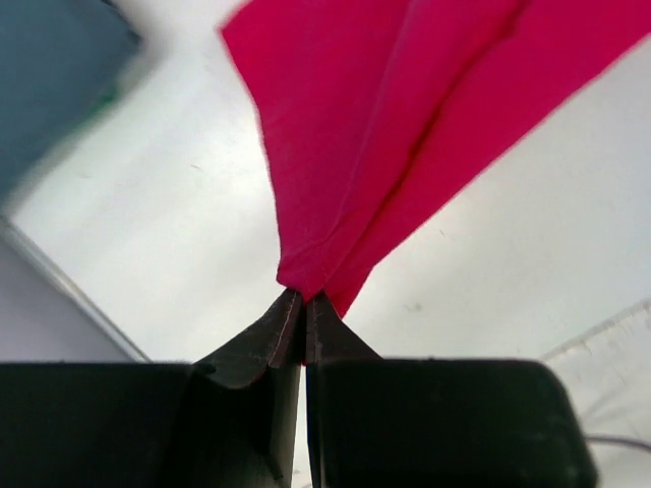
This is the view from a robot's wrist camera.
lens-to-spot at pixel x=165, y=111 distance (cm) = 37
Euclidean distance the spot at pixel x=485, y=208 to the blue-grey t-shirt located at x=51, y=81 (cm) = 39
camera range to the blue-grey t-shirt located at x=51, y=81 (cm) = 30
